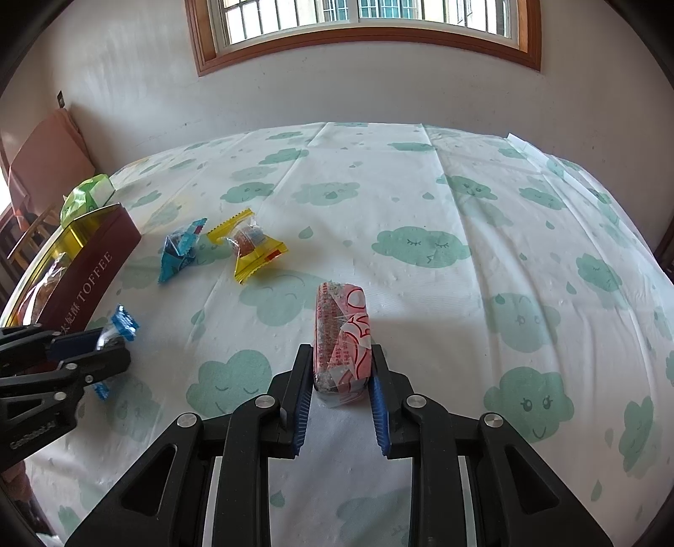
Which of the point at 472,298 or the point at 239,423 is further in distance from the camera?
the point at 472,298

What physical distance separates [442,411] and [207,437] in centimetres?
7.4

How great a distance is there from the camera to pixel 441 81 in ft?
2.37

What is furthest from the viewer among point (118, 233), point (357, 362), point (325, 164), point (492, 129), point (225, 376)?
point (492, 129)

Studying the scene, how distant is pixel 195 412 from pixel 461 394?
14.1 centimetres

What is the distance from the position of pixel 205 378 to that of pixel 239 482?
3.86 inches

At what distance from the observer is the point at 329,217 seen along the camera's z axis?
0.21 meters

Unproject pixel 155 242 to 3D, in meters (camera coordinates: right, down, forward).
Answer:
(-0.194, -0.045, 0.224)

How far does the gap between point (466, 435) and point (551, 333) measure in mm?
113

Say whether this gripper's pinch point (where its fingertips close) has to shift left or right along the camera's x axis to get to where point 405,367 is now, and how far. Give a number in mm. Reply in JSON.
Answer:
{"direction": "right", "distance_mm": 33}

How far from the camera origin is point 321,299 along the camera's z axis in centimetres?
11.5

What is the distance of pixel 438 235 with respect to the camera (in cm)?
18.7

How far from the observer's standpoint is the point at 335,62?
2.485 feet

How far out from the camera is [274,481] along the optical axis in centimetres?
9.1

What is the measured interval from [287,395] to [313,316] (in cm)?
7.1

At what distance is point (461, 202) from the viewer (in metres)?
0.22

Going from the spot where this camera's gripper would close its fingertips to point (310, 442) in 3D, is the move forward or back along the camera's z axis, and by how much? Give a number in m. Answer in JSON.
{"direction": "back", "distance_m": 0.025}

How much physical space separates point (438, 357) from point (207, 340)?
135 mm

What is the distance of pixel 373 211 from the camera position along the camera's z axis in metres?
0.21

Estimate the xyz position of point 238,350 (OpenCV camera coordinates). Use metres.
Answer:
(-0.057, 0.037, 0.139)

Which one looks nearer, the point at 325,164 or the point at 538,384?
the point at 538,384

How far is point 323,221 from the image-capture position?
0.21 m

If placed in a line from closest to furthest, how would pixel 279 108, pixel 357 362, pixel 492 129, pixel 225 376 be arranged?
pixel 357 362
pixel 225 376
pixel 492 129
pixel 279 108

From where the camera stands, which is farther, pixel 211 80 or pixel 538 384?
pixel 211 80

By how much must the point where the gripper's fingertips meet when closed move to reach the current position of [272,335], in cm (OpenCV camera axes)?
(-3.9, -0.8, 1.4)

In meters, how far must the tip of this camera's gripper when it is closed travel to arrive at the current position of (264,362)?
0.04

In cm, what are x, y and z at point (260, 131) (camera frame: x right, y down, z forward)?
(-15.8, -31.5, 44.7)
